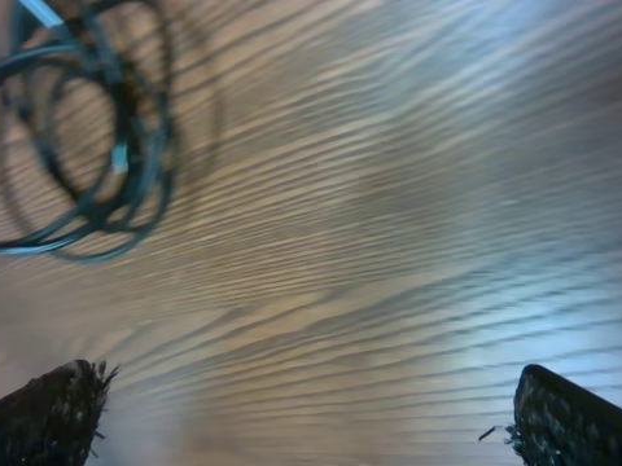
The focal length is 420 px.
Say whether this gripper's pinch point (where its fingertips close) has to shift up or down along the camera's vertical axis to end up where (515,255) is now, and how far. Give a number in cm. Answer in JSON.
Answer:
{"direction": "up", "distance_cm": 2.5}

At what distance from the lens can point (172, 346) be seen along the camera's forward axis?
0.989 feet

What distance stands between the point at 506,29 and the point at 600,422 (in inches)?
4.84

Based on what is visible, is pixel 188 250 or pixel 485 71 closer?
pixel 485 71

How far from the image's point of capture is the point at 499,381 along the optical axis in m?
0.191

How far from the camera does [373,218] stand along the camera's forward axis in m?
0.189

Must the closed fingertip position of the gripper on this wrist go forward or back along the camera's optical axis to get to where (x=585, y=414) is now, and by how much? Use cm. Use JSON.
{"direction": "back", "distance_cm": 2.2}

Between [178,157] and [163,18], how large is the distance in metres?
0.068

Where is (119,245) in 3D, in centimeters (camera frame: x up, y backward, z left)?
(-0.8, -28.5, 12.9)

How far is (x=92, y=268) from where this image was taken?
0.311m

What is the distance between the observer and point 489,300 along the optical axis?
0.179 metres

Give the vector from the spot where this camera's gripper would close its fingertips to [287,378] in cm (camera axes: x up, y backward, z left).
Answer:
(-5.5, -16.3, 1.5)

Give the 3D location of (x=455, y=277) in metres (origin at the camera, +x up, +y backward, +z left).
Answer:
(-0.019, -0.182, -0.063)

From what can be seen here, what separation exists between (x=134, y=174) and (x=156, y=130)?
30mm

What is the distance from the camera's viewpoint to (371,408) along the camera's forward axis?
9.26 inches

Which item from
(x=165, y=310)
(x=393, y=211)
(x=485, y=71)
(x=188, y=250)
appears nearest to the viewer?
(x=485, y=71)

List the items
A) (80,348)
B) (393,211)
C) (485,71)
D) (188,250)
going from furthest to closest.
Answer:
(80,348), (188,250), (393,211), (485,71)

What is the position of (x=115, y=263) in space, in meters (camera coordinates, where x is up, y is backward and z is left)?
(-0.021, -0.295, 0.137)

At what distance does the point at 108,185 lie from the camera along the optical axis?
25.8 cm

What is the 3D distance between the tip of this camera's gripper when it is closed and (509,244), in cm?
11.0

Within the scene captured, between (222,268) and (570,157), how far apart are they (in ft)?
0.595

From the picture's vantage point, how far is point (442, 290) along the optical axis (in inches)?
7.37

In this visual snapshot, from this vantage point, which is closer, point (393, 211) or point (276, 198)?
point (393, 211)

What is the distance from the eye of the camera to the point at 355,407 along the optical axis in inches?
9.48

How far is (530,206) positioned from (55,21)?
0.764 ft

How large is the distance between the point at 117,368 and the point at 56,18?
26.8cm

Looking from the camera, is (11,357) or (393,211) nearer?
(393,211)
